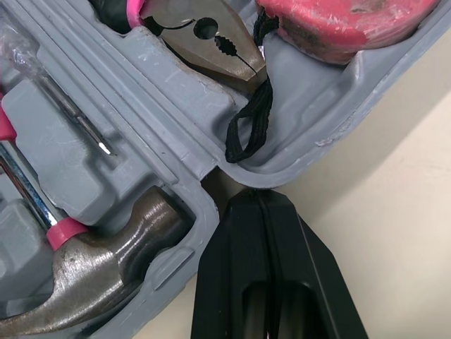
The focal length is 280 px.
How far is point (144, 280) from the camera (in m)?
0.085
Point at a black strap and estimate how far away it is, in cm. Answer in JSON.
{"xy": [257, 109], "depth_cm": 9.7}
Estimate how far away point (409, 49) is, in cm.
8.7
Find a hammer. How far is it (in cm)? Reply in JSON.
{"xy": [99, 272], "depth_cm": 9.0}
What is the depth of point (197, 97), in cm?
9.9
